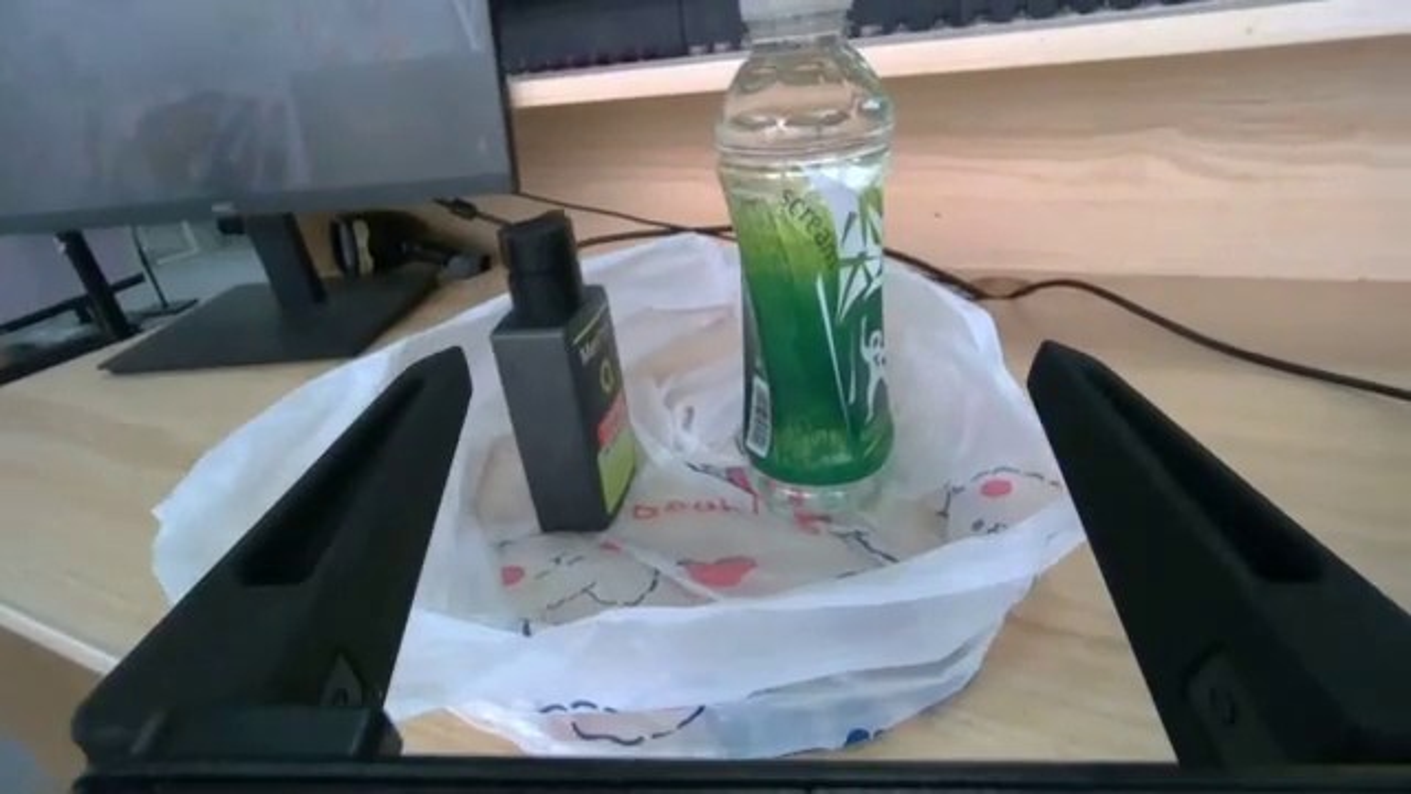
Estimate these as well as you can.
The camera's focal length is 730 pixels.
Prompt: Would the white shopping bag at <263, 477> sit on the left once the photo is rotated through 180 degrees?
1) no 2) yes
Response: 1

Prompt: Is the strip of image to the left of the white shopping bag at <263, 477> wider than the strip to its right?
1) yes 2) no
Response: 2

